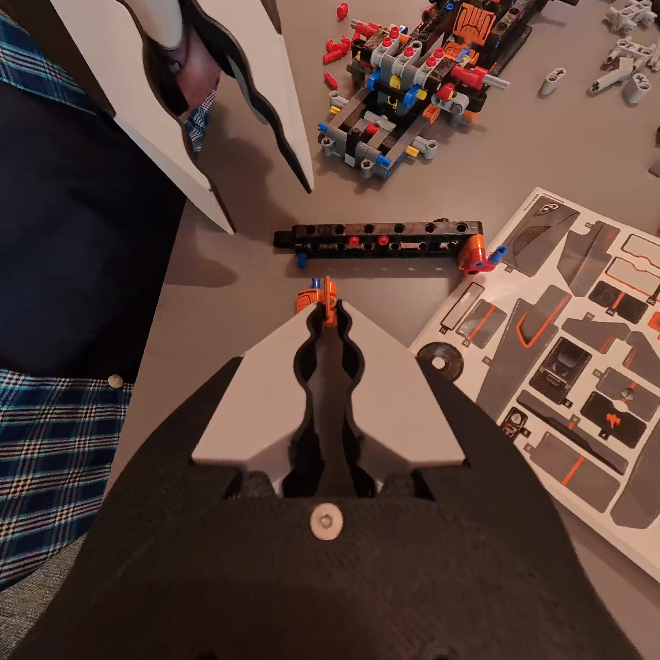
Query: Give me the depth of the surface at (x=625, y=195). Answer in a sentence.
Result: From where the picture was taken, the surface at (x=625, y=195) is about 16.6 cm away.
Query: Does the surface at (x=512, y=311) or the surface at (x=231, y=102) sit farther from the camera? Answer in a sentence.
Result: Comparing how far the surface at (x=512, y=311) and the surface at (x=231, y=102) are from the camera, the farther is the surface at (x=231, y=102).
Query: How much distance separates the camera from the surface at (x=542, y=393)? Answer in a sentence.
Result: The distance from the camera to the surface at (x=542, y=393) is 13.5 cm.
